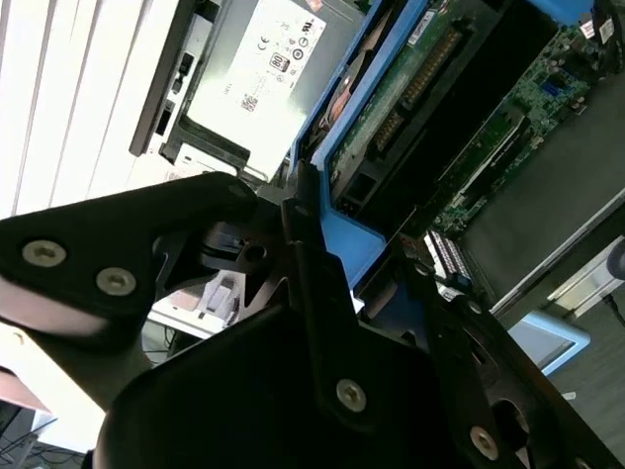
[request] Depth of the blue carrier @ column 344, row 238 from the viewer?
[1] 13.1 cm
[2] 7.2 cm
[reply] 1
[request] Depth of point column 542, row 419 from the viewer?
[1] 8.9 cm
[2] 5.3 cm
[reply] 1
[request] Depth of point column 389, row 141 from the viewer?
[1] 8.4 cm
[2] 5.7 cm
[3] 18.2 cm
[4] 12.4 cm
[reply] 4
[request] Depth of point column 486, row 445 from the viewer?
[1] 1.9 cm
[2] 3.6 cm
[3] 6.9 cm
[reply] 3
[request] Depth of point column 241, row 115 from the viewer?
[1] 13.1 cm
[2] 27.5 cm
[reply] 2
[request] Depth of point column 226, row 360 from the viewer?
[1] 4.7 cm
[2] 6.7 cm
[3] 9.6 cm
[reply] 2
